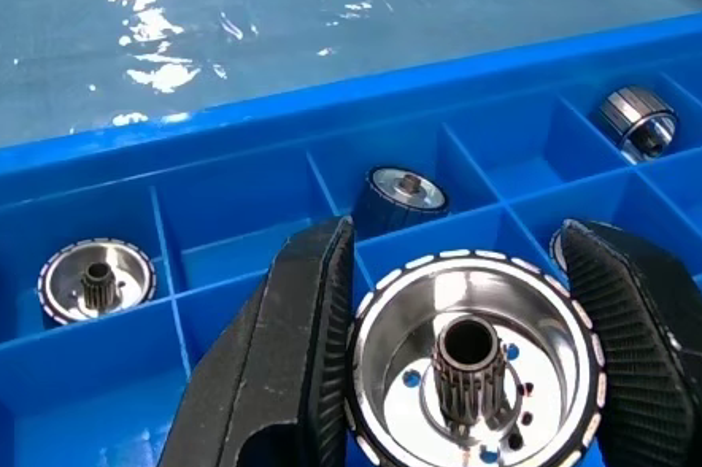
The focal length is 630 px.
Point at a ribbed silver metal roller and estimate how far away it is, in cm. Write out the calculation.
Position in the image: (478, 391)
Opposite edges: (352, 388), (604, 396)
Size in the image = √((604 - 352)² + (396 - 388)²) = 252 px
True size ≈ 3.1 cm
Distance = focal length × true size / size in the image = 630 × 3.1 / 252 = 7.8 cm
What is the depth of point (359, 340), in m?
0.084
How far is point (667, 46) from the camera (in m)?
0.270
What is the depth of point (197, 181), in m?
0.209
